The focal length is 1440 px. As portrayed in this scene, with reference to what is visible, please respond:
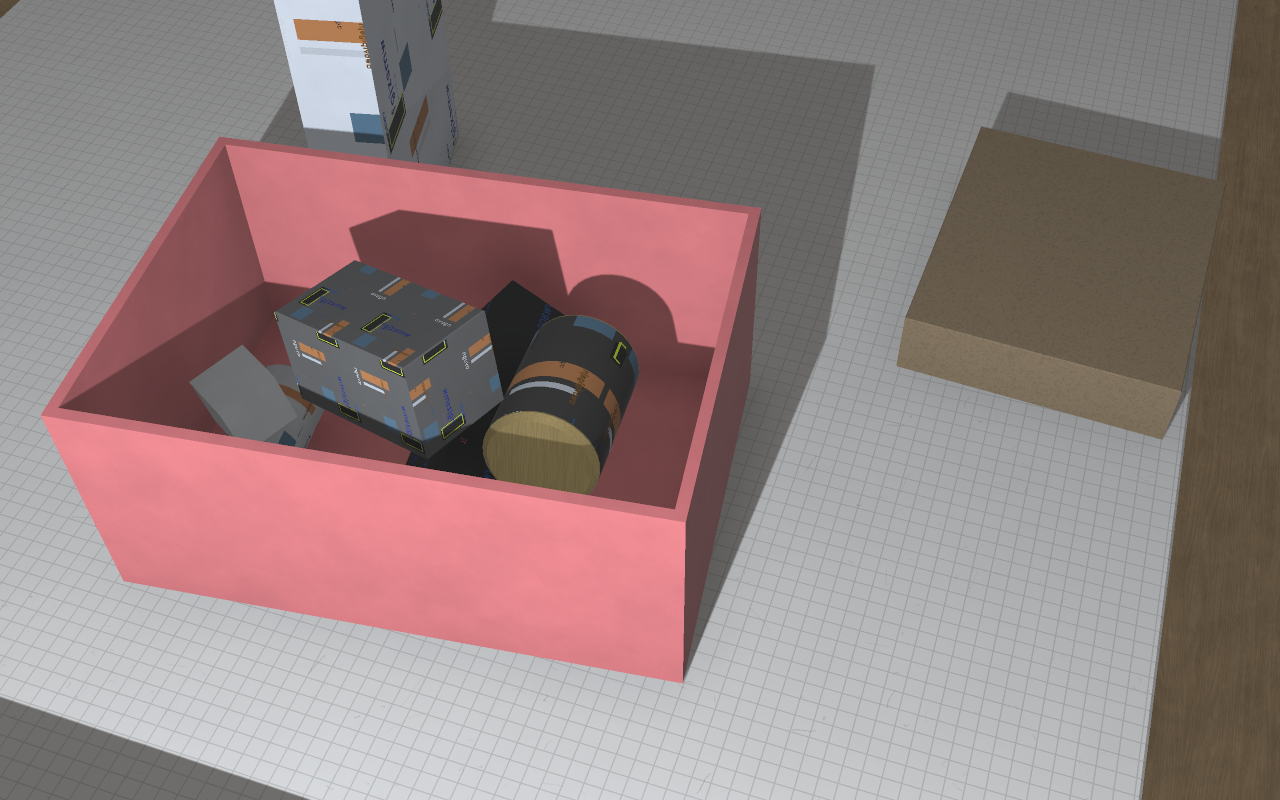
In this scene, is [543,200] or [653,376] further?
[653,376]

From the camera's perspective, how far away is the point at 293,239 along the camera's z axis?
105.1cm

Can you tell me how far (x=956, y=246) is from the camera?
108.9 centimetres

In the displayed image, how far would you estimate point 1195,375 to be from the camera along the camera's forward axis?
2336mm

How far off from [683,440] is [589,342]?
15.3 cm

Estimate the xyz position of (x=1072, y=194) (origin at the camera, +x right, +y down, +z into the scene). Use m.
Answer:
(0.338, -0.161, 1.126)

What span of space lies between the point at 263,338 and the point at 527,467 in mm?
329

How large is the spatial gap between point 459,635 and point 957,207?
1.673ft

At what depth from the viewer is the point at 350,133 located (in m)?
1.032

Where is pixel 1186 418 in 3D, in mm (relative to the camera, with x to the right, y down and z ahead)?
(396, 13, 1043)

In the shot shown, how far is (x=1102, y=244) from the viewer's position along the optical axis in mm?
1088

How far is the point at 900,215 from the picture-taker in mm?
1190

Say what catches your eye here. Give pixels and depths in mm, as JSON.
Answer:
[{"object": "box", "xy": [1066, 281], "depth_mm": 1063}, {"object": "block", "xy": [243, 397], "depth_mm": 933}]

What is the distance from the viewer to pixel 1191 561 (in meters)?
2.097

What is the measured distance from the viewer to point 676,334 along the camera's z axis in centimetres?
104.0

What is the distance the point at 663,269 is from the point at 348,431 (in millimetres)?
258

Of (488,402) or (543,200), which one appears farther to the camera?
(543,200)

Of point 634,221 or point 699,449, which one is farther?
point 634,221
